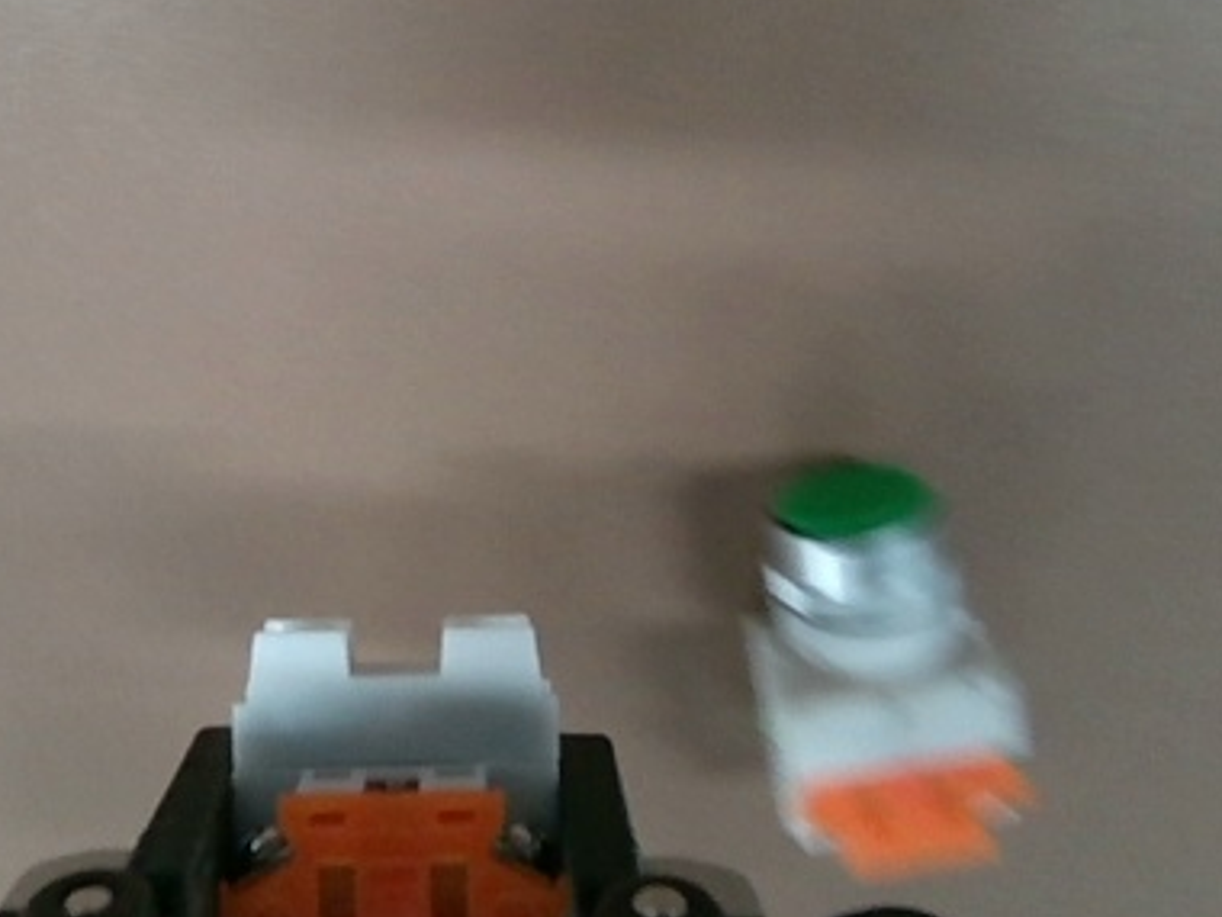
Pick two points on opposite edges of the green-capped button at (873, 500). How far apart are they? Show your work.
Real size ≈ 2.6 cm
Opposite edges: (773, 500), (937, 500)
Size in pixels = 937 - 773 = 164 px
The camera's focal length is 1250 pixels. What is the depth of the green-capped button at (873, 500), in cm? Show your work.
Depth = focal length × real size / size in pixels = 1250 × 2.6 / 164 = 19.8 cm
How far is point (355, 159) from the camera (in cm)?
20.5
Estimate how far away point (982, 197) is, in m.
0.204
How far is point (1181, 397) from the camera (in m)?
0.214
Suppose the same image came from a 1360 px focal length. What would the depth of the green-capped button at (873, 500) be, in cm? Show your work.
Depth = focal length × real size / size in pixels = 1360 × 2.6 / 164 = 21.6 cm
